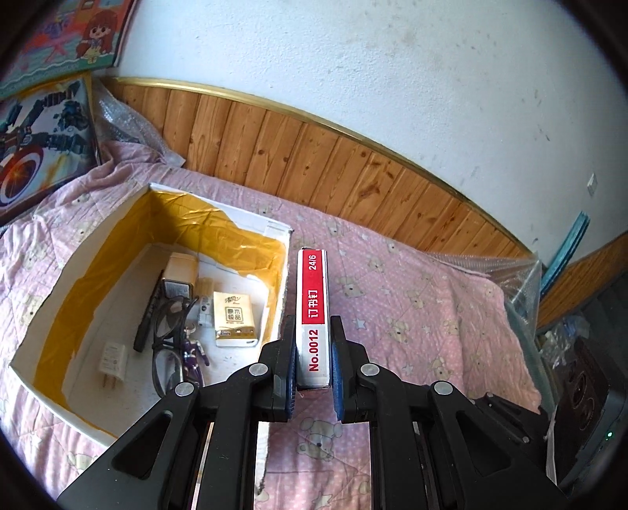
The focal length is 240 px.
Q1. Next: depth of the surface at 420,72 minus depth of the surface at 174,353. Tell me briefly.
A1. About 16.9 centimetres further away.

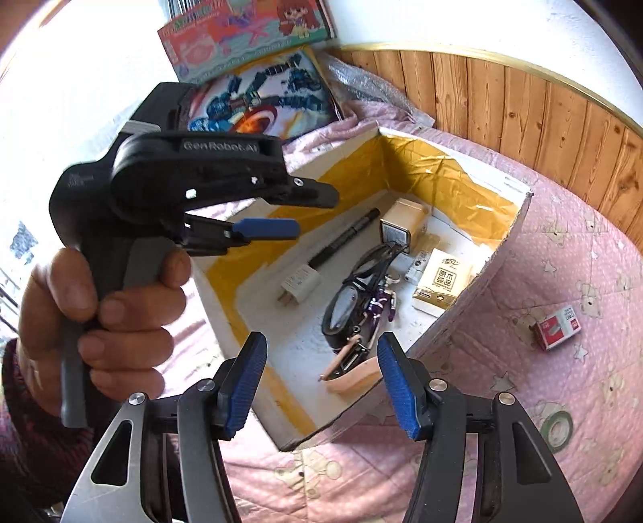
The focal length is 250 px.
Q2. Next: depth of the surface at 528,239 minus depth of the surface at 468,381. Tell me briefly.
A2. About 6.9 centimetres further away.

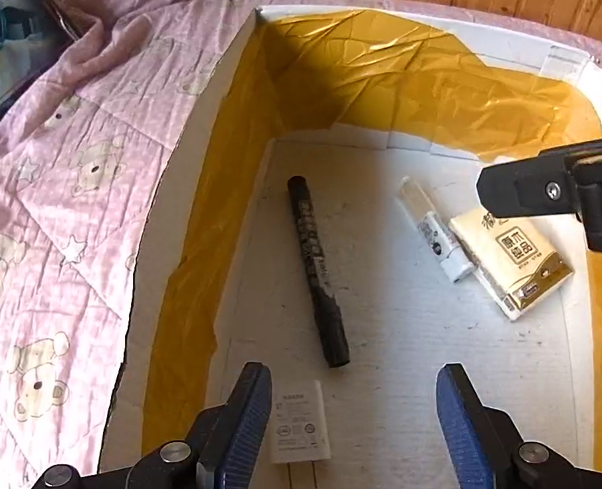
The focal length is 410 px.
Q3. Next: depth of the surface at 15,330 minus depth of the surface at 274,404. Tell me briefly.
A3. About 5.0 centimetres further away.

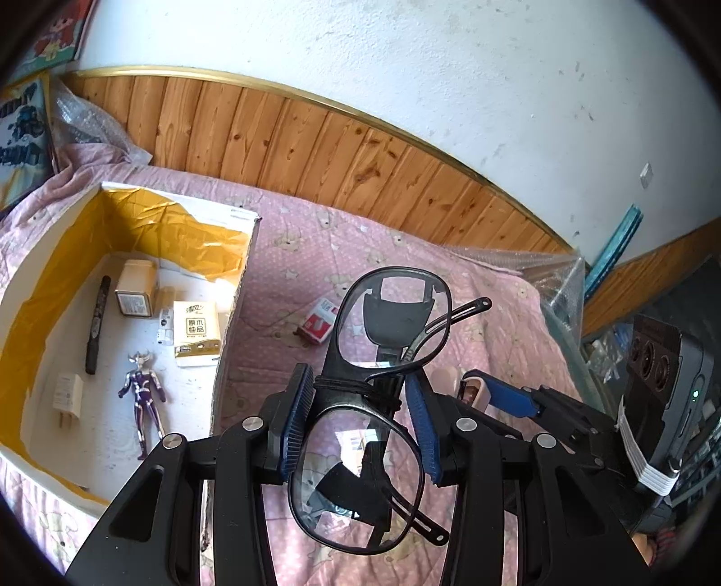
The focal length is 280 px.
Q4. Next: depth of the surface at 503,297 minus depth of the surface at 145,416. Tell me briefly.
A4. About 51.5 centimetres further away.

